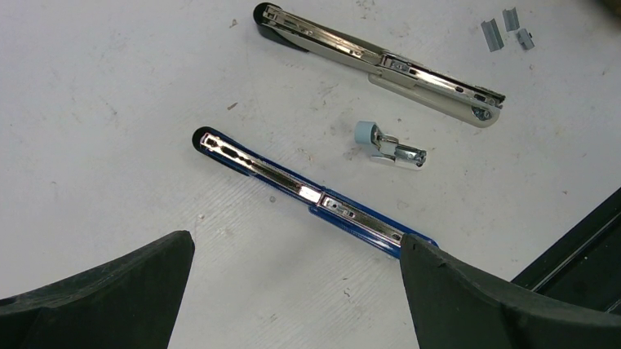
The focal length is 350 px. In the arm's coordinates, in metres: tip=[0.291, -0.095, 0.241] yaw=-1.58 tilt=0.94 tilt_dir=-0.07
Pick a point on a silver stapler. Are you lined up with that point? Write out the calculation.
Silver stapler: at (461, 99)
Where the gripper would land if lowered vertically: (286, 226)
Offset right in the image ~ 0.187 m
Offset up in the image ~ 0.140 m
Image right, in the arm's axes = (cos(yaw), sin(yaw)) = (cos(-1.58), sin(-1.58)) = (-0.009, -1.000)
Image up, in the arm's axes = (-sin(yaw), cos(yaw)) = (1.000, -0.009)
Move = offset right * image right + offset up * image up = 0.187 * (-0.009, -1.000) + 0.140 * (1.000, -0.009) = (0.138, -0.188) m
Goal = tip + move = (0.291, -0.095) + (0.138, -0.188) = (0.429, -0.283) m
Length of the move = sqrt(0.138**2 + (-0.188)**2) = 0.233 m
Lined up (within 0.02 m)? 0.233 >= 0.02, so no
